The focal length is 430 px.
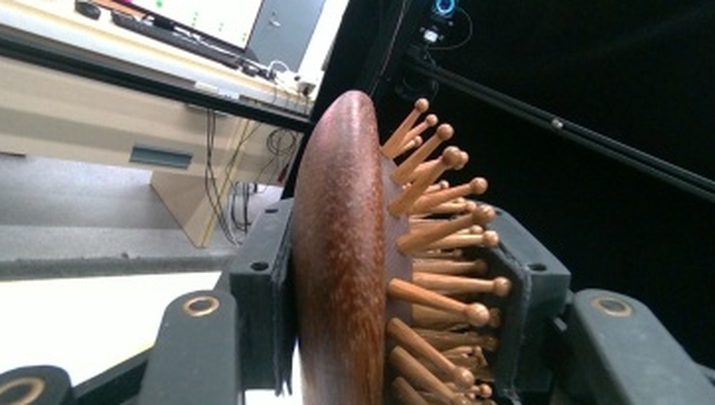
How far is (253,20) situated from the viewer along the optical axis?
1725mm

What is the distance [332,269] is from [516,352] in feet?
0.134

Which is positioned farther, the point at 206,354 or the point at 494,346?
the point at 494,346

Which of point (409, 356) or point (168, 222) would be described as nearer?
point (409, 356)

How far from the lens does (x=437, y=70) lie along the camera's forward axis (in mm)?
1384

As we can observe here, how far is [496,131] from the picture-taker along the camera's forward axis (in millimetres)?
1314

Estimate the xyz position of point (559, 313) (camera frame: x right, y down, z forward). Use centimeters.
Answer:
(3.9, 2.1, 8.3)

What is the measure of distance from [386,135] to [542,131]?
0.548 metres

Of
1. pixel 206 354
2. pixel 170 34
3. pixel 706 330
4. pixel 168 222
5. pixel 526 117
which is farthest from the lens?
pixel 168 222

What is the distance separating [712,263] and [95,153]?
1674 mm

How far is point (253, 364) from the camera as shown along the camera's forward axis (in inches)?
3.16

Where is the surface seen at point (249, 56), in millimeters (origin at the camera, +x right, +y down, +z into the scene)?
(-450, -609, 1774)

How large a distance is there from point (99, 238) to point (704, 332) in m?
1.796

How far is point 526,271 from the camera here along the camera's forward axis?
8.3cm

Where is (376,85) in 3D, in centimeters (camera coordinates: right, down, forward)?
(6.1, -38.9, 144.3)

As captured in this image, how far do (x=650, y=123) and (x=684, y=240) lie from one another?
27.9 cm

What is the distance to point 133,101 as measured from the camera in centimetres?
130.2

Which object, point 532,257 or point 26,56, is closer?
point 532,257

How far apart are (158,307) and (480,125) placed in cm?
112.4

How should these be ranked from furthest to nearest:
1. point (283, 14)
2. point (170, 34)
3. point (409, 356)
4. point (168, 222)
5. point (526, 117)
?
point (283, 14), point (168, 222), point (170, 34), point (526, 117), point (409, 356)

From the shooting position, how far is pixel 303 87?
1.737m

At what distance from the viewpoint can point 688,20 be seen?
101.6cm

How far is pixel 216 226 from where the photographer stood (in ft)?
6.123
